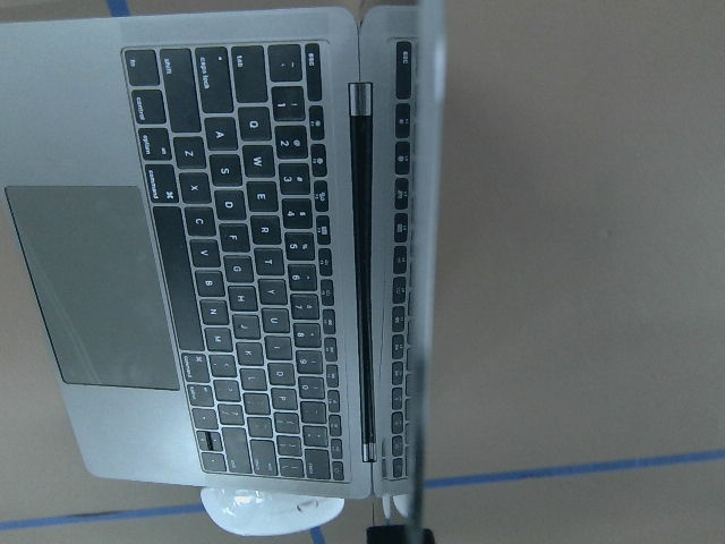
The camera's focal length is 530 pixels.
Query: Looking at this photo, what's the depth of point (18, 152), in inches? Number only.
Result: 10.9
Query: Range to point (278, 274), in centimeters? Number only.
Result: 29.8
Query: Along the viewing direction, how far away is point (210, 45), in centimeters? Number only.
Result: 24.7
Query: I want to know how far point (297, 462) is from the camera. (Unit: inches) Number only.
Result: 14.4
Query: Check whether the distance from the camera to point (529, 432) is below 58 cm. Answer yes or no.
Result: Yes
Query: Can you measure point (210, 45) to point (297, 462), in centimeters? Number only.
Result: 26.7
